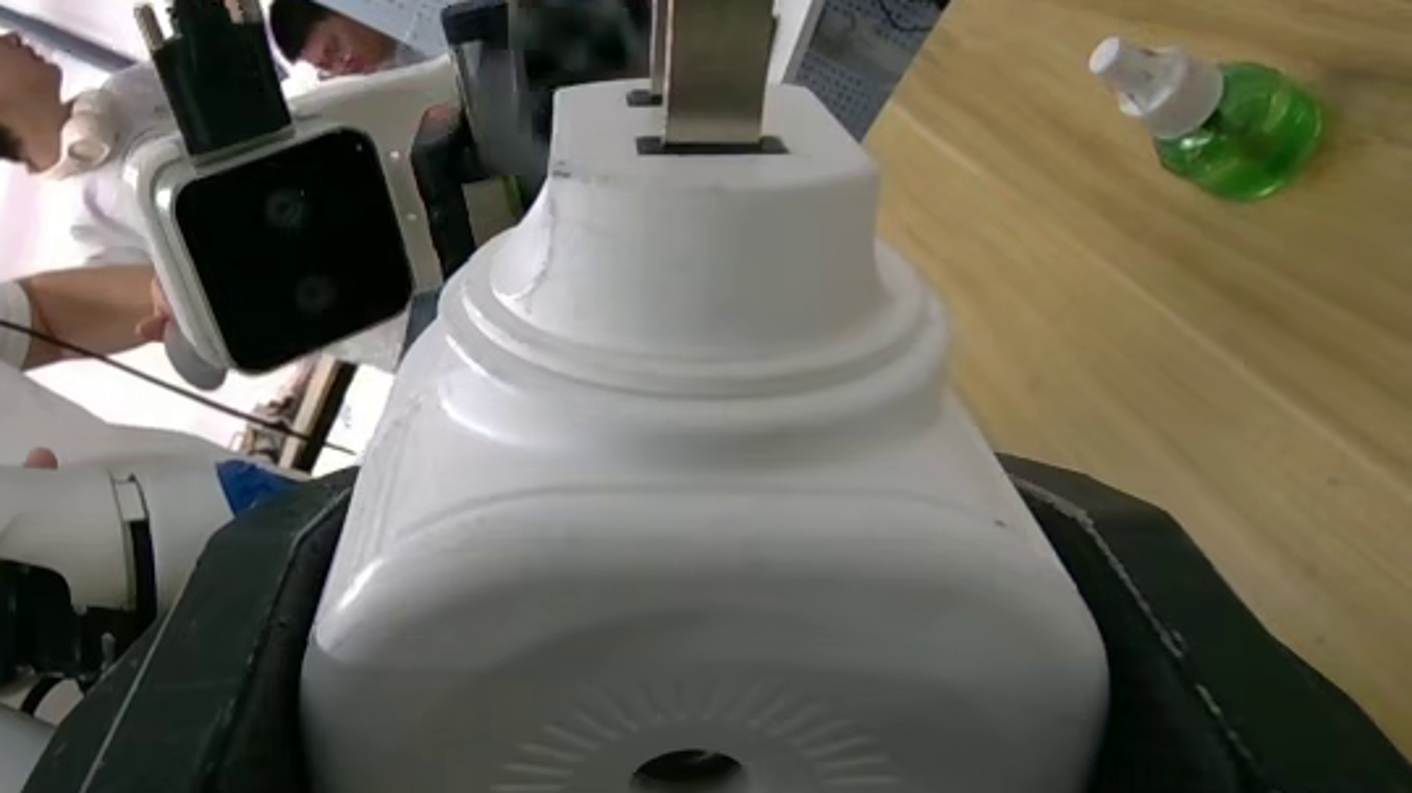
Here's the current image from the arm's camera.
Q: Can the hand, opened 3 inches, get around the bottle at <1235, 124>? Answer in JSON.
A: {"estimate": true}
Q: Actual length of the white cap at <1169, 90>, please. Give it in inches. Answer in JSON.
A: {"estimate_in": 1.8}
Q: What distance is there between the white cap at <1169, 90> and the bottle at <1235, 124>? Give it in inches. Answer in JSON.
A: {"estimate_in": 1.1}
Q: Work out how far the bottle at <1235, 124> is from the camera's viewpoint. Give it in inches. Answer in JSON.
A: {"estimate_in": 14.1}
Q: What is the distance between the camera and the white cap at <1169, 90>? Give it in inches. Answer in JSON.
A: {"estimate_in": 14.1}
